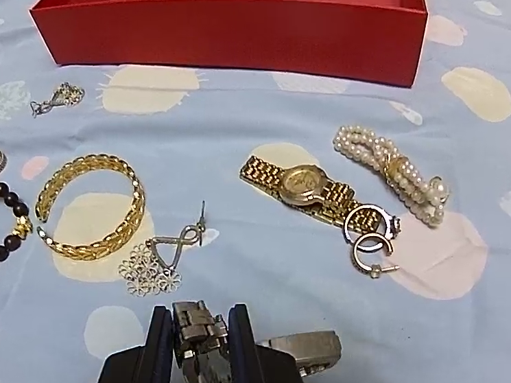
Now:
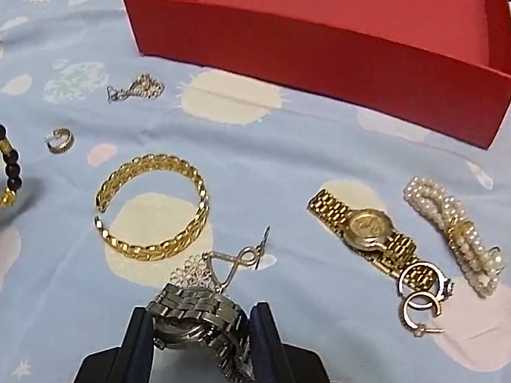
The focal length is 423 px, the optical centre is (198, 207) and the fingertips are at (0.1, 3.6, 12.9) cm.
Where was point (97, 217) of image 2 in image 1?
[40, 228]
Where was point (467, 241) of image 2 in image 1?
[405, 176]
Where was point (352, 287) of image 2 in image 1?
[298, 243]
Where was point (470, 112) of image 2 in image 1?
[387, 55]
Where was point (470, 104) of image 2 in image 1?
[386, 48]
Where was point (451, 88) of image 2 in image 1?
[365, 36]
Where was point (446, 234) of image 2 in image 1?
[382, 174]
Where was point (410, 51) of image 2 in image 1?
[319, 8]
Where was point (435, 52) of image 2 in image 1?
[344, 4]
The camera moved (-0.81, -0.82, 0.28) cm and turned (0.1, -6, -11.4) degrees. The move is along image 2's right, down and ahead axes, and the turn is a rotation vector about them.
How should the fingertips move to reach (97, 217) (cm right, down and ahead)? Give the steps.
Match in image 1: (40, 228)
Lens distortion: too large to triangulate
Estimated depth ≈ 19.9 cm
Right of the camera = (x - centre x) · depth / focal length = (97 - 198) · 19.9 / 423 = -4.8 cm
Down from the camera = (y - centre y) · depth / focal length = (217 - 207) · 19.9 / 423 = 0.5 cm
Offset = (right, down, depth) - fingertips = (-4.8, 0.5, 19.9) - (0.1, 3.6, 12.9) = (-4.9, -3.1, 7.0) cm
Between the fingers? no
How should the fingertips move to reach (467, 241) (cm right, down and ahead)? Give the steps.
Match in image 1: (405, 176)
Lens distortion: too large to triangulate
Estimated depth ≈ 15.3 cm
Right of the camera ≈ 11.4 cm
Down from the camera ≈ 1.5 cm
Offset = (right, down, depth) - fingertips = (11.4, 1.5, 15.3) - (0.1, 3.6, 12.9) = (11.3, -2.1, 2.4) cm
Between the fingers? no
